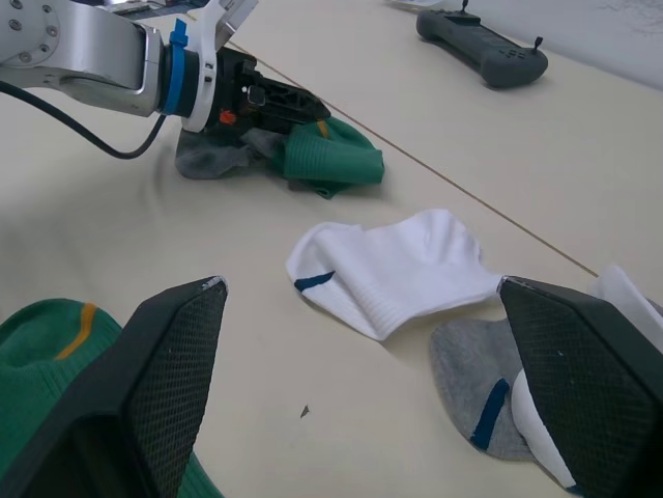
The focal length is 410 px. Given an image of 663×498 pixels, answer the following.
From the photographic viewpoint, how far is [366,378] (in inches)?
8.96

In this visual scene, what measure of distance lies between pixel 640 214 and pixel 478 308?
0.20m

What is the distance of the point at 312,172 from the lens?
333mm

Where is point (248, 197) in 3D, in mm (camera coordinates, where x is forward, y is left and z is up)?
(336, 68, 42)

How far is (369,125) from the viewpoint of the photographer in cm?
42.6

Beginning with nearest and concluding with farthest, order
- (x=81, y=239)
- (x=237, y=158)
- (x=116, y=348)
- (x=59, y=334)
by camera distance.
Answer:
(x=116, y=348) < (x=59, y=334) < (x=81, y=239) < (x=237, y=158)

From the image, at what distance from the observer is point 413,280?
0.27 m

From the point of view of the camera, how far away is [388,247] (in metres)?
0.29

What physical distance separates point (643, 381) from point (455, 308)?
0.670ft

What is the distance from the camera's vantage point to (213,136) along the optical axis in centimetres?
36.3

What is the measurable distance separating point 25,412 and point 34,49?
0.688 feet

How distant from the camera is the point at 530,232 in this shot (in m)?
0.32

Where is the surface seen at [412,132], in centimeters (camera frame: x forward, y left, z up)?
(42.0, -8.6, 12.1)

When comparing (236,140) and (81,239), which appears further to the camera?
(236,140)

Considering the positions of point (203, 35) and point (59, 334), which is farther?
point (203, 35)

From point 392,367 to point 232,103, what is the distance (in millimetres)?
227

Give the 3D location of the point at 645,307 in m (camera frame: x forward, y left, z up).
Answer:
(0.198, -0.157, -0.029)

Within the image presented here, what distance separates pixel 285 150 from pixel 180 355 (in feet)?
0.96

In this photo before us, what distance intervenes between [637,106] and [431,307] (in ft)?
1.48

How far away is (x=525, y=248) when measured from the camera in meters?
0.31

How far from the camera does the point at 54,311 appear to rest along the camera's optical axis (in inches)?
9.51

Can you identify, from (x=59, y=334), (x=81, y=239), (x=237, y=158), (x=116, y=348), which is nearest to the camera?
(x=116, y=348)
